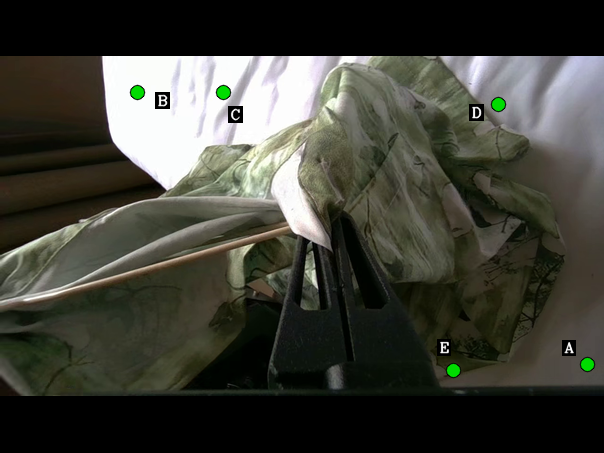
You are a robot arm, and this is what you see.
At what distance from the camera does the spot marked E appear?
The spot marked E lies at roughly 33.1 centimetres from the camera.
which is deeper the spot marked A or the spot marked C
Comparing the spot marked A with the spot marked C, the object at greater depth is the spot marked C.
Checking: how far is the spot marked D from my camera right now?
The depth of the spot marked D is 25.3 centimetres.
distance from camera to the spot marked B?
The spot marked B sits 53.5 centimetres from the camera.
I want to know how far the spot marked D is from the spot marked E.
A straight line from the spot marked D to the spot marked E would be 27.3 centimetres long.
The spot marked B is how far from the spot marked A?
The distance from the spot marked A to the spot marked B is 71.1 centimetres.
